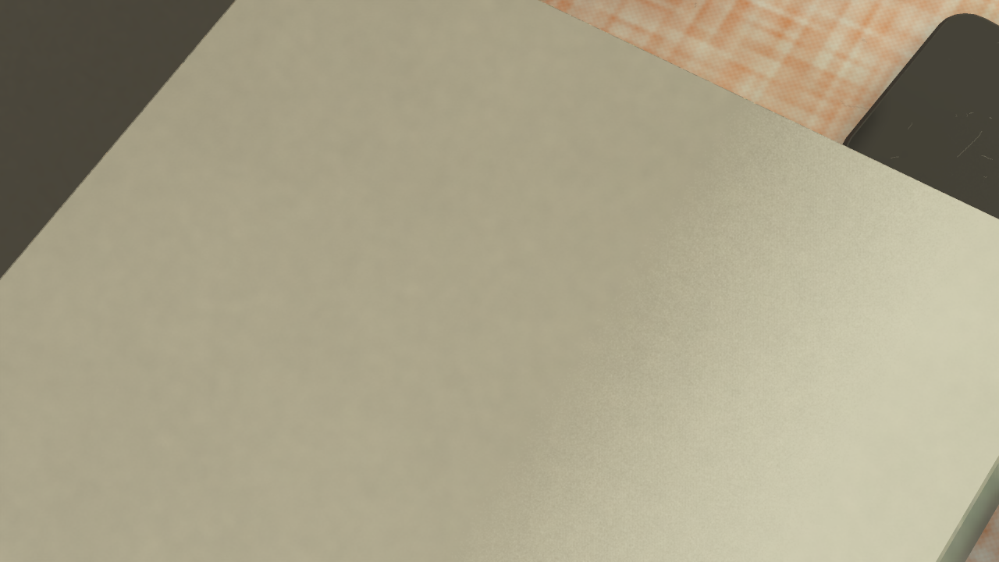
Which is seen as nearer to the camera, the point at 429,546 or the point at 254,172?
the point at 429,546

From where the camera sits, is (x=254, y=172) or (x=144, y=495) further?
(x=254, y=172)

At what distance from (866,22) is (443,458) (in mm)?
224

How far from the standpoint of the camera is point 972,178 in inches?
31.31

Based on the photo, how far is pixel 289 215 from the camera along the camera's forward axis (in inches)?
29.26

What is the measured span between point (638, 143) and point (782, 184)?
4.1 cm

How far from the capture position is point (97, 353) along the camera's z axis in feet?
2.364

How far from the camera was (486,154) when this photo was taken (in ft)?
2.471

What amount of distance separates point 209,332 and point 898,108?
223 millimetres

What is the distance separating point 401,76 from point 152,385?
0.118m

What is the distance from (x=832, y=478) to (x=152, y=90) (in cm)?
65.0

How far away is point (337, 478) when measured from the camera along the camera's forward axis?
69.9 centimetres

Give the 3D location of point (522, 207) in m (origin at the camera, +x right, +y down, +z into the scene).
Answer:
(0.006, -0.020, 0.743)

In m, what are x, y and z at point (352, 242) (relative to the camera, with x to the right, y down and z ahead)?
(-0.040, -0.010, 0.738)

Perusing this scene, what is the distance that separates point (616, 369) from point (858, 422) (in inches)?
2.53

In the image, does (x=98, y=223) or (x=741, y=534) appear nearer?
(x=741, y=534)

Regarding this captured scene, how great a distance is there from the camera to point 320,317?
0.726m

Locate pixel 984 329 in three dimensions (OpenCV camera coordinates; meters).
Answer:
(0.128, 0.013, 0.720)

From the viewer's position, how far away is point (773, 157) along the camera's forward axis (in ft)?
2.464

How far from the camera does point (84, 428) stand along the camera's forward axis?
2.324ft

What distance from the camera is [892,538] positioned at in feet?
2.256
